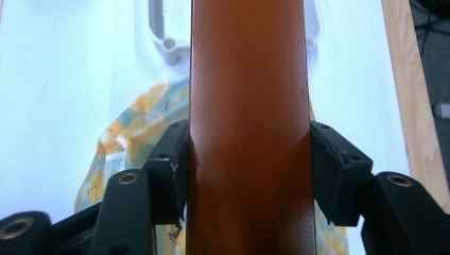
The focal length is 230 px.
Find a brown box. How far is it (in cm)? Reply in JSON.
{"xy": [246, 132], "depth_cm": 8.3}
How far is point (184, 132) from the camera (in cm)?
8.5
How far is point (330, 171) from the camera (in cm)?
7.3
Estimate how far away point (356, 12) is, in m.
0.344
